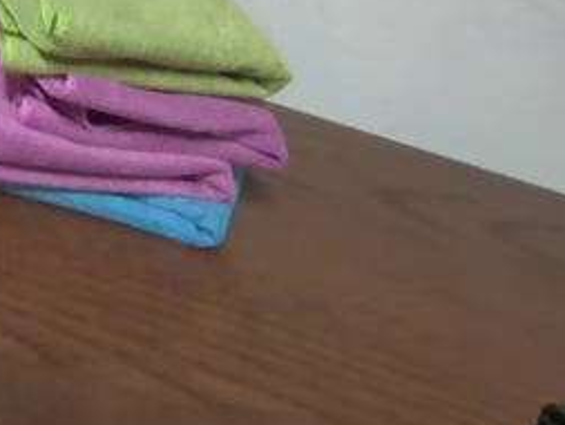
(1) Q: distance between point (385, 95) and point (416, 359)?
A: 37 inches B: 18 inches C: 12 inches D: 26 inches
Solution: C
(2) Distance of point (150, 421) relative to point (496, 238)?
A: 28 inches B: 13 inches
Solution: B
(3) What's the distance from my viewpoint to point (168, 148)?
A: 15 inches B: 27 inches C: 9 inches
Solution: A
